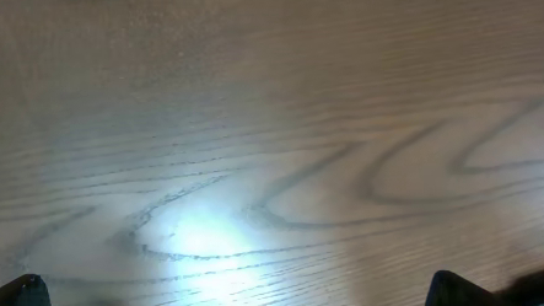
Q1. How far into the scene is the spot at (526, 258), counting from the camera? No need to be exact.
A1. About 0.45 metres.

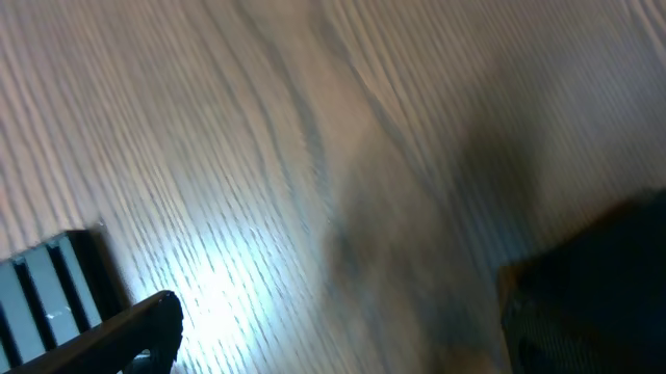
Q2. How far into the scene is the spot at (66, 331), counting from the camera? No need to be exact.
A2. About 0.18 metres.

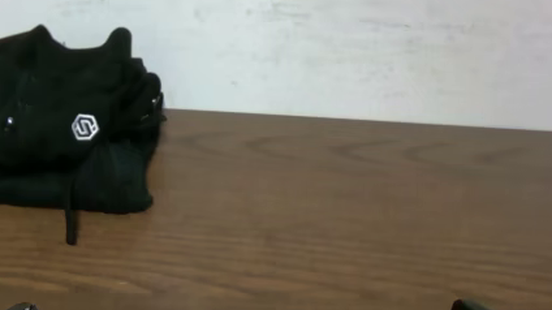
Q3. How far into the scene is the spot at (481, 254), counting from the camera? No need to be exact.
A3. About 0.40 metres.

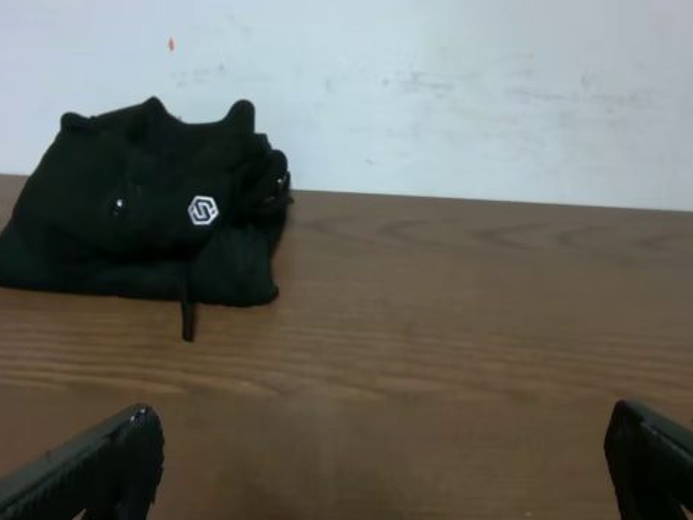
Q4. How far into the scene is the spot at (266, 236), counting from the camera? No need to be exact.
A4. About 0.45 metres.

